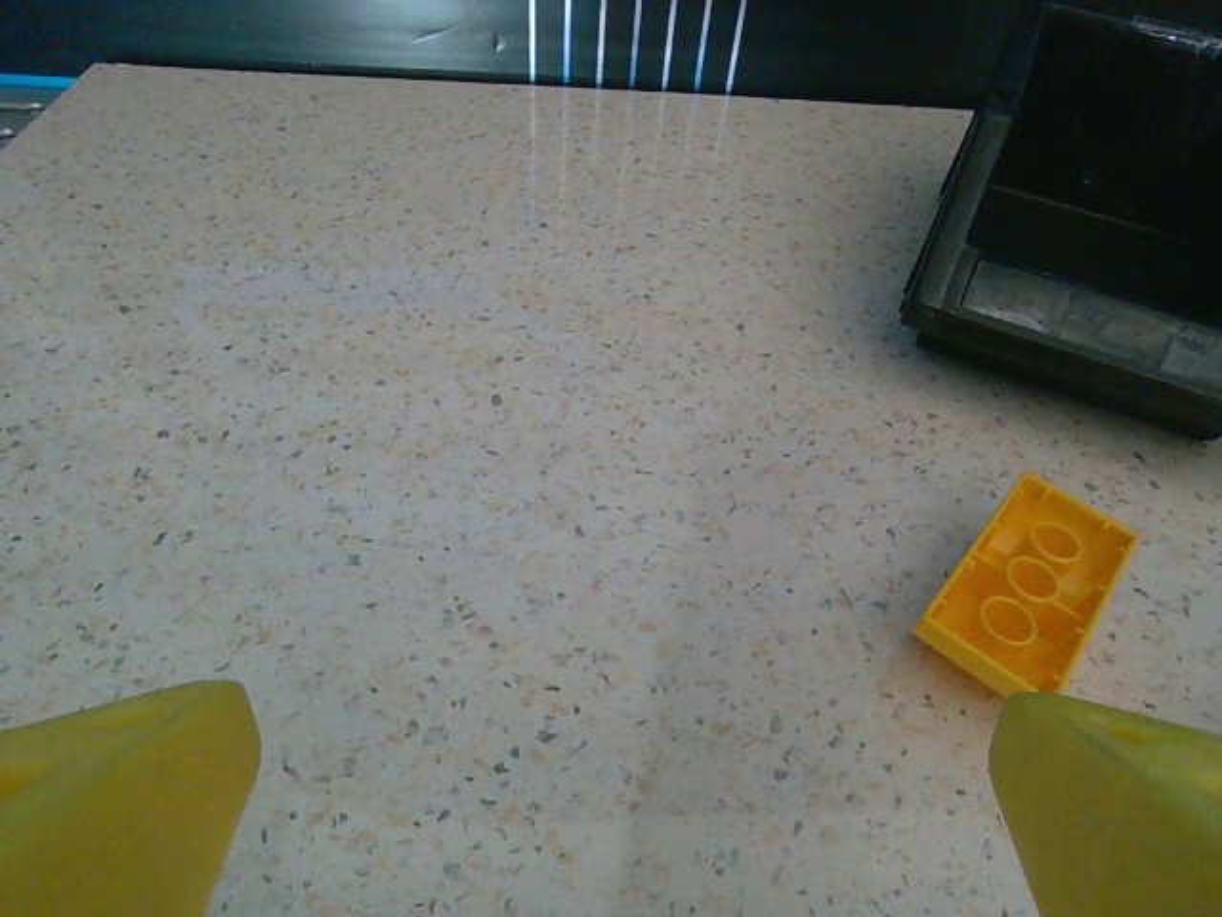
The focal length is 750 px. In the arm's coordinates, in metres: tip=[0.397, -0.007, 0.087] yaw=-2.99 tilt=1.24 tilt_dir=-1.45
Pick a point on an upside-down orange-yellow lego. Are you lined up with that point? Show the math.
Upside-down orange-yellow lego: pixel (1030, 583)
Where the gripper would land if lowered vertically: (587, 890)
Offset right in the picture ≈ 0.109 m
Offset up in the picture ≈ 0.068 m
Picture right, in the arm's axes = (cos(yaw), sin(yaw)) = (cos(-2.99), sin(-2.99)) = (-0.989, -0.151)
Picture up, in the arm's axes = (-sin(yaw), cos(yaw)) = (0.151, -0.989)
Move = offset right · picture right + offset up · picture up = 0.109 · (-0.989, -0.151) + 0.068 · (0.151, -0.989) = (-0.098, -0.084) m
New position = tip + move = (0.397, -0.007) + (-0.098, -0.084) = (0.299, -0.091) m
Distance to move = √((-0.098)² + (-0.084)²) = 0.129 m
Lined up (within 0.02 m)? 0.129 ≥ 0.02, so no
